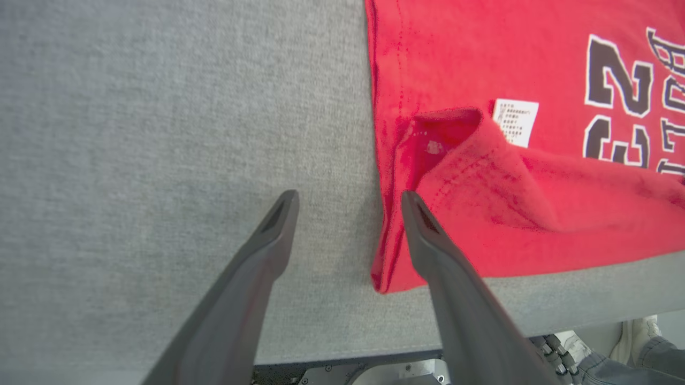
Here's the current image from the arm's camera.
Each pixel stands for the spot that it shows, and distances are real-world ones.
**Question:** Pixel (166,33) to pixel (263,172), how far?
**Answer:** Close to 6.2 cm.

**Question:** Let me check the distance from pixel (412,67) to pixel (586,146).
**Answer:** Around 12.7 cm, point to point.

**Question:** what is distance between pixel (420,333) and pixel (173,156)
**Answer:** Just about 15.5 cm.

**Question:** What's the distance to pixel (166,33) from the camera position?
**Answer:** It's roughly 9.4 cm from the lens.

